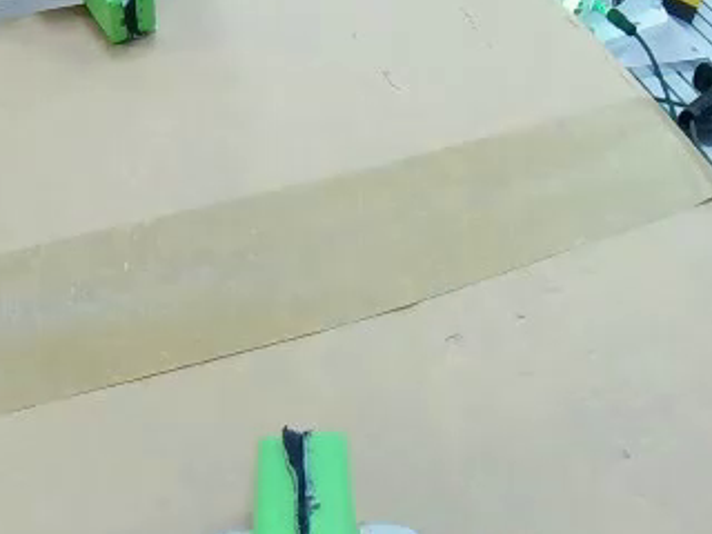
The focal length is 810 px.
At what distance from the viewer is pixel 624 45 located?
71.5 cm

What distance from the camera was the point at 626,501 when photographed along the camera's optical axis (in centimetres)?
16.5

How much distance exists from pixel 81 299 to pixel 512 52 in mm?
163

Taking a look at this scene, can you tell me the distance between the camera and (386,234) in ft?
0.666

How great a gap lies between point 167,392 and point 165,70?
0.110 meters

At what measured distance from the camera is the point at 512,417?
0.575 feet

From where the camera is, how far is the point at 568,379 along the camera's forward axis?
7.21 inches

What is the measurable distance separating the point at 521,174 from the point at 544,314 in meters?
0.048

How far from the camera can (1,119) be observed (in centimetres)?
21.1

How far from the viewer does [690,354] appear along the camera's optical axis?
0.192m

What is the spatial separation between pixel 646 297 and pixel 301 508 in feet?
0.388

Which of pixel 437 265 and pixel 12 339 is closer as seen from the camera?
pixel 12 339

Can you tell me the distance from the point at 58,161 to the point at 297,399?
3.68 inches

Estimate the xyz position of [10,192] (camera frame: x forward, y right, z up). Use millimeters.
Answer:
(195, -89, 19)

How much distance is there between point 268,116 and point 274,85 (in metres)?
0.014

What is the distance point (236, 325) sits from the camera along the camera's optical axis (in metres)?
0.180

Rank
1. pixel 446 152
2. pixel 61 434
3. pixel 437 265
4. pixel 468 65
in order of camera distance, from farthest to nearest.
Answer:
pixel 468 65, pixel 446 152, pixel 437 265, pixel 61 434

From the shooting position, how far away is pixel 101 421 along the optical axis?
160mm

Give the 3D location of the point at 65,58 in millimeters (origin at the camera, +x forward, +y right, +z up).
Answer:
(236, -90, 66)

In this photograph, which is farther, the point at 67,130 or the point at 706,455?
the point at 67,130

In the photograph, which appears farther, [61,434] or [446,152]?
[446,152]

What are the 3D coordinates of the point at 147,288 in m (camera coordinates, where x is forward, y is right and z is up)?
(0.183, -0.048, -0.005)

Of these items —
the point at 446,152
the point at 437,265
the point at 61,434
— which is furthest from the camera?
the point at 446,152
